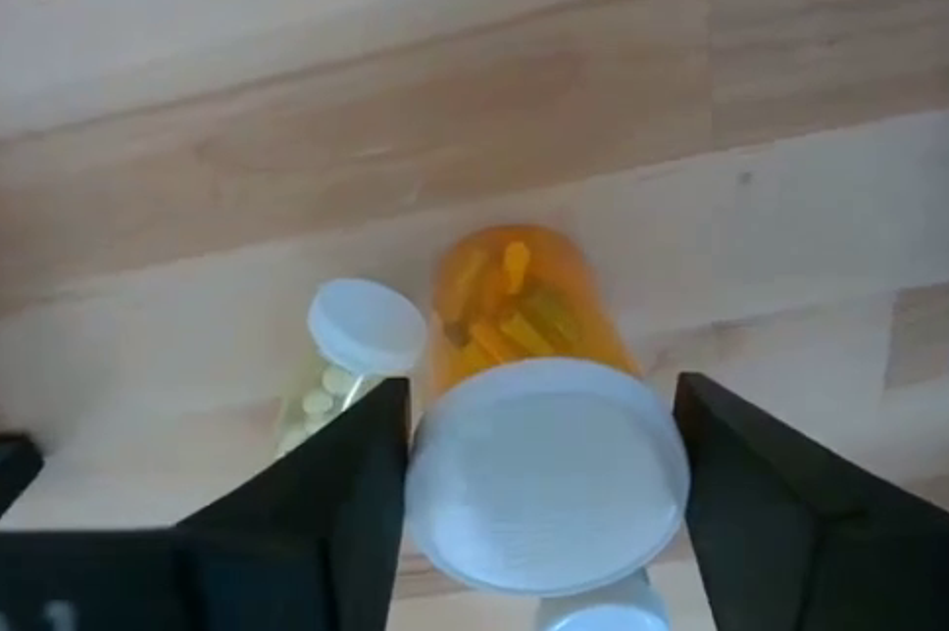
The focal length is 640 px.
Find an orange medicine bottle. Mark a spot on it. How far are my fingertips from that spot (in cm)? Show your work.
Where the fingertips would meet: at (533, 404), depth ≈ 10.9 cm
Orange medicine bottle: at (518, 304), depth ≈ 12.2 cm
Forward = object depth − fingertip depth = 12.2 − 10.9 = 1.3 cm
Right of the fingertips ≈ -0.2 cm
Down from the fingertips ≈ -1.7 cm
Total distance = √(forward² + right² + down²) = √(1.3² + (-0.2)² + (-1.7)²) = 2.1 cm
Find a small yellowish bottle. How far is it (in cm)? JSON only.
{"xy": [324, 383], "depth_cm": 17.0}
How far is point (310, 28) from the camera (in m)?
0.131
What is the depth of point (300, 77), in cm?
13.6
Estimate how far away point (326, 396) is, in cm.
17.0
